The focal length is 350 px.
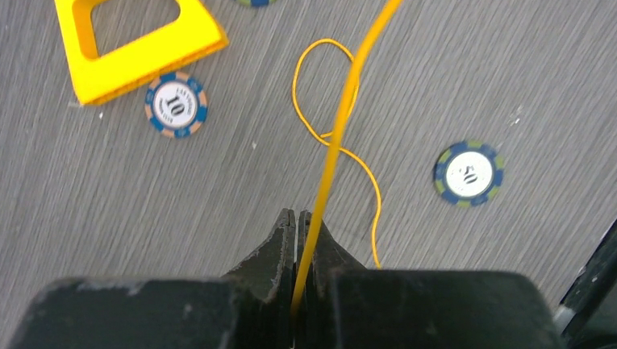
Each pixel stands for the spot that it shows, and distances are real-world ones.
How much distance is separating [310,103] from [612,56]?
171mm

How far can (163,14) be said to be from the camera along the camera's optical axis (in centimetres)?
20.9

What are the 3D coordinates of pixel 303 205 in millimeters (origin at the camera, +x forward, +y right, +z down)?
(222, -3, 20)

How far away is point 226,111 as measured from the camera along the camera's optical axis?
0.216 meters

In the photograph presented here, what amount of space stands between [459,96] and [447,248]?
94mm

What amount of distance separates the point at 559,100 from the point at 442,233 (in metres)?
0.102

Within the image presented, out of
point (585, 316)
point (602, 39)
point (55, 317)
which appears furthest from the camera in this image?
point (585, 316)

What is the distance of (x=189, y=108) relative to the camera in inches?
8.51

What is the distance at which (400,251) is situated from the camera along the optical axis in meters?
0.221

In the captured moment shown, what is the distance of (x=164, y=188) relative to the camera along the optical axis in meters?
0.228

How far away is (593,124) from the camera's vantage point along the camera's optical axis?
0.199 metres

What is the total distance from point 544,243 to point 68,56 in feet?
1.010

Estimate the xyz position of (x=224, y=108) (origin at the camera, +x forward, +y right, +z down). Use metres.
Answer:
(0.216, -0.052, -0.041)

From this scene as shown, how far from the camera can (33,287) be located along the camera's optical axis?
0.249m

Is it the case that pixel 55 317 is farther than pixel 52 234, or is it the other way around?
pixel 52 234

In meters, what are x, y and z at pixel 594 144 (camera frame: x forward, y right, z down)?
(0.201, 0.167, -0.017)

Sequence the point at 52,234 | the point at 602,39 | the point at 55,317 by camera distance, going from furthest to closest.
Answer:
the point at 52,234
the point at 602,39
the point at 55,317

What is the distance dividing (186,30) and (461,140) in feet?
0.563

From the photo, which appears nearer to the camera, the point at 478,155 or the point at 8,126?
the point at 478,155

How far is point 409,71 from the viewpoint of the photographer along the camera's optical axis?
203mm

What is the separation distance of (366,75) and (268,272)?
155mm

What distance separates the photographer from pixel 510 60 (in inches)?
7.77
